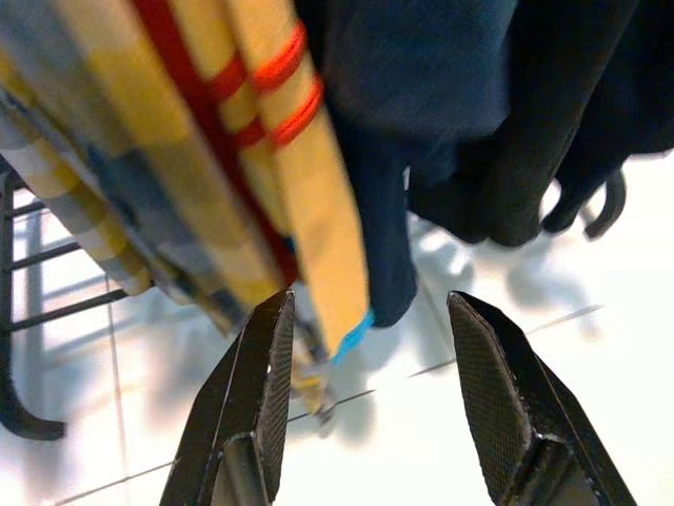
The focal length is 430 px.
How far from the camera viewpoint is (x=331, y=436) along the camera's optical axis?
618 millimetres

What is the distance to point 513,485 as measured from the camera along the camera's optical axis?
72 millimetres

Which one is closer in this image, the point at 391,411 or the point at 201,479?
the point at 201,479

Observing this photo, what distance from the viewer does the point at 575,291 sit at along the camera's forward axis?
71.6 centimetres

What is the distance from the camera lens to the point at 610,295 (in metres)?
0.71

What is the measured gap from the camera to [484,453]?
0.09 m

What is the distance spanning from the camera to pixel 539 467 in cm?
6.9

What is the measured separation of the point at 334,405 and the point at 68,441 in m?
0.41

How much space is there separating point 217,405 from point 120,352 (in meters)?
0.72

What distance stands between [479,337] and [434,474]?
23.36 inches

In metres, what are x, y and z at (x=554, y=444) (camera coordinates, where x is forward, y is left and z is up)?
(0.066, -0.034, -0.031)

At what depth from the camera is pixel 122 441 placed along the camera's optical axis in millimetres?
641

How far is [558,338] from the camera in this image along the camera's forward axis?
676 mm

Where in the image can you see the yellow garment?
(285,158)

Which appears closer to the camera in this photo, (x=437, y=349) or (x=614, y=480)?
(x=614, y=480)

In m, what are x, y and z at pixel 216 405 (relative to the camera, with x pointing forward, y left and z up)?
(0.072, 0.021, -0.027)

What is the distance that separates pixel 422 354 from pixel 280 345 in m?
0.62

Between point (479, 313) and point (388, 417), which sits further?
point (388, 417)
